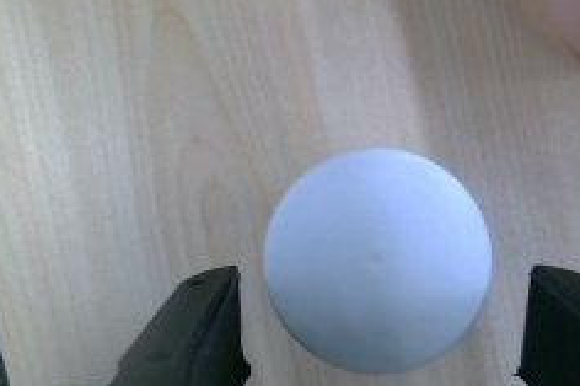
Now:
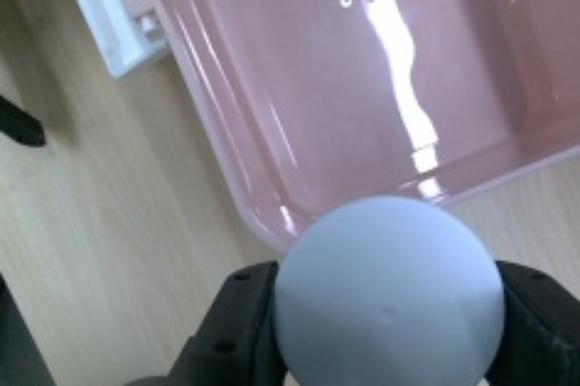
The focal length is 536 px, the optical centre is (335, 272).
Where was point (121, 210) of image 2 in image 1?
[193, 9]
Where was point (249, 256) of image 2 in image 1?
[435, 139]
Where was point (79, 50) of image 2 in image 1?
out of view
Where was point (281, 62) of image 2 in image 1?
out of view
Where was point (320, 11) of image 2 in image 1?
out of view
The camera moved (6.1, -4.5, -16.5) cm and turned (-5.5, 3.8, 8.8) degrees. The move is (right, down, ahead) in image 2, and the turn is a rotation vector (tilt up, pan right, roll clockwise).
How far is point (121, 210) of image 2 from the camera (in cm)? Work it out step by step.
Match in image 1: (193, 9)
Lens distortion: small
Without the rotation = (193, 9) rotated by (5.5, -3.8, -8.8) degrees = (100, -35)
Shift in y = -35 - 210 = -245 px
Pixels from centre = -35 - 272 = -307 px
Depth = (focal length * move down - pixels from centre * move ahead) / shift = (536 * (-4.5) - (-307) * (-16.5)) / (-245) = (-2412 - 5065.5) / (-245) = -7477.5 / (-245) = 30.5 cm
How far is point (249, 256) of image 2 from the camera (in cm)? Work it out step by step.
Match in image 1: (435, 139)
Lens distortion: small
Without the rotation = (435, 139) rotated by (5.5, -3.8, -8.8) degrees = (375, 73)
Shift in y = 73 - 256 = -183 px
Pixels from centre = 73 - 272 = -199 px
Depth = (focal length * move down - pixels from centre * move ahead) / shift = (536 * (-4.5) - (-199) * (-16.5)) / (-183) = (-2412 - 3283.5) / (-183) = -5695.5 / (-183) = 31.1 cm
